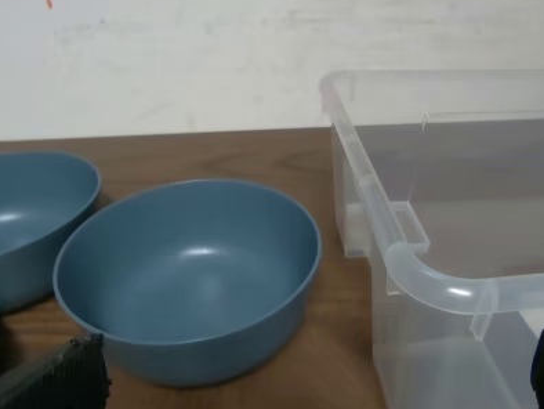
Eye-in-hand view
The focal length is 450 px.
[request] To remove the part of the blue bowl at (184, 275) from the shot by discarding one half, left or right, which half goes?
[reply] Left.
[request] Between the blue bowl at (184, 275) and the image centre, which has the larger pixel x-coordinate, the centre or the object?
[reply] The centre.
